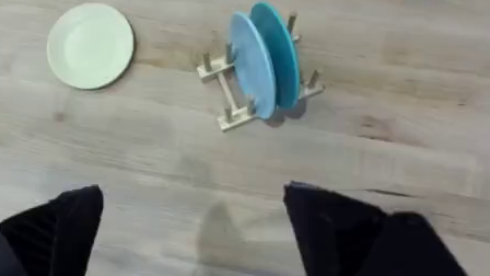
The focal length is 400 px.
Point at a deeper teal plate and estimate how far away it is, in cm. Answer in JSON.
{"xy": [267, 21], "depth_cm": 39.1}
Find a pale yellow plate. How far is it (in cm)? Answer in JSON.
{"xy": [92, 38], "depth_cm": 51.6}
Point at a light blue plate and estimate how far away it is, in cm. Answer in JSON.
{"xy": [253, 59], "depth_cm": 40.4}
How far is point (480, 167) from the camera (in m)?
0.44
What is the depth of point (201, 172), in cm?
48.0
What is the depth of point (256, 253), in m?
0.46
